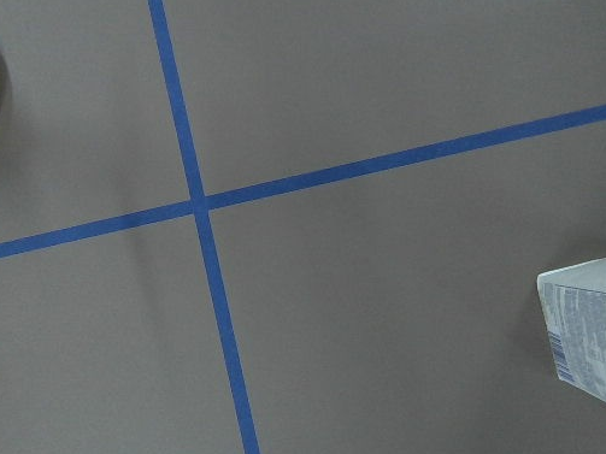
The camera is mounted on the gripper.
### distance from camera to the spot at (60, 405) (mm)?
The depth is 385 millimeters.

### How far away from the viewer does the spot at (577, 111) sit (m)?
It's roughly 0.386 meters from the lens.

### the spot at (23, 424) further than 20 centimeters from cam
Yes.

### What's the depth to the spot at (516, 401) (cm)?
Estimated at 38.1 centimeters.

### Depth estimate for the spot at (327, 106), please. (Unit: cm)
Its depth is about 38.8 centimeters.

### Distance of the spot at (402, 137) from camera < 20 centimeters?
No.

